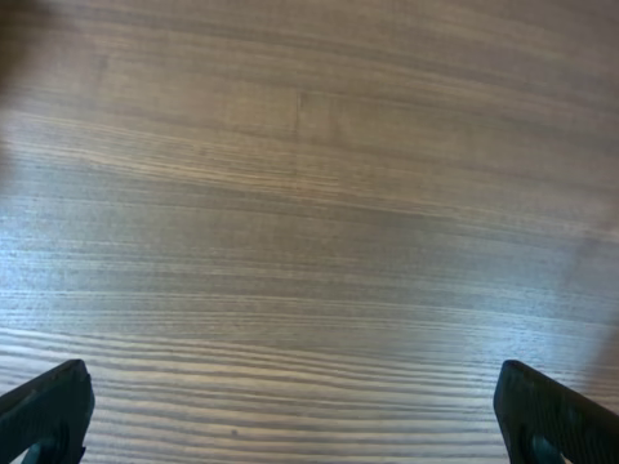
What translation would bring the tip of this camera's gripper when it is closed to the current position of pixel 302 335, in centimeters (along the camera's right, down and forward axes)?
(-0.2, 4.4, 21.8)

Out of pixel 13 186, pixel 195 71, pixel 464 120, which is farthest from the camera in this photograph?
pixel 464 120

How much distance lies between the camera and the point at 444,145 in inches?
15.50

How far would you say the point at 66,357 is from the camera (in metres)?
0.270

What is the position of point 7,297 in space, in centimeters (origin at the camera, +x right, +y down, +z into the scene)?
(-20.1, 4.3, 27.0)

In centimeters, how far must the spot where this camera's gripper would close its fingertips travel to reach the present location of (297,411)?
22.4

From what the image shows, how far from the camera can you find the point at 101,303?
284 millimetres

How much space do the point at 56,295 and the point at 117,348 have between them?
0.182 ft

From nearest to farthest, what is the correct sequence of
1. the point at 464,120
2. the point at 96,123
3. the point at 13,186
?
the point at 13,186, the point at 96,123, the point at 464,120

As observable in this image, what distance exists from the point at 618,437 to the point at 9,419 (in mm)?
96

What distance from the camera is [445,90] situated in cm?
41.1

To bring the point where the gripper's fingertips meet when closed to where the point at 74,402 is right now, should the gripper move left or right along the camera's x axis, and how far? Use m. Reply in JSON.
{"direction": "left", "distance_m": 0.046}

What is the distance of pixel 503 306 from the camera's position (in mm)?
363

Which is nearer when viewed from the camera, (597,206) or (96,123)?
(96,123)

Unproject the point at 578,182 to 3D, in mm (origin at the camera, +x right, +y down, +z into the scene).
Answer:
(268, -50, 423)

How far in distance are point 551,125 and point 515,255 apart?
155mm

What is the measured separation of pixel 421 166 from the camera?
0.380m

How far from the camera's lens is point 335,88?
381 mm

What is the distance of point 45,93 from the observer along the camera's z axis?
31.4 centimetres

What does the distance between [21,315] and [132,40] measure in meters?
0.232

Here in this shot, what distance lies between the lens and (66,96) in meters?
0.317

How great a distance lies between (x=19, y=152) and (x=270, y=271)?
203mm

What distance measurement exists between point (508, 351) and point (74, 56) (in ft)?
1.410

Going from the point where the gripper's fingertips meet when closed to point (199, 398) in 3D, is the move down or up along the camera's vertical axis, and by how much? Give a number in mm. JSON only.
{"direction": "down", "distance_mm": 81}

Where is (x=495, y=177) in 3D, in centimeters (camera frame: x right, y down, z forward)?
(17.5, -5.2, 39.8)

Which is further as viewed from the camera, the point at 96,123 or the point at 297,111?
the point at 297,111

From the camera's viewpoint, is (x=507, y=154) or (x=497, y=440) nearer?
(x=497, y=440)
